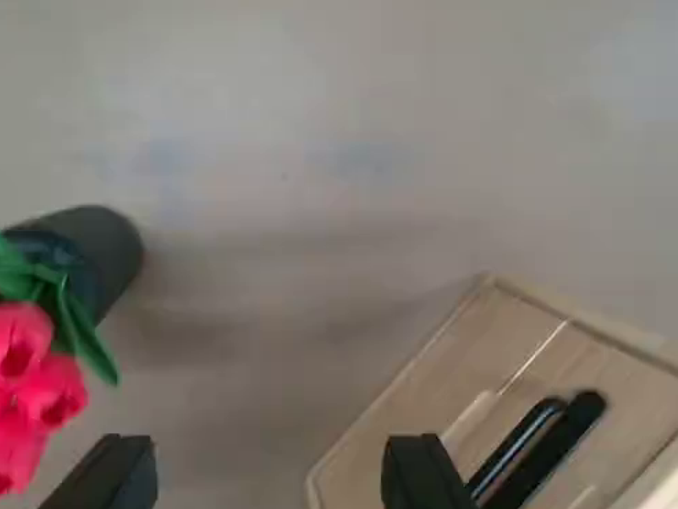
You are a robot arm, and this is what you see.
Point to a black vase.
<91, 257>
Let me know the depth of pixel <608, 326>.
approx. 43.1cm
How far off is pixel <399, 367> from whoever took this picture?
approx. 62.8cm
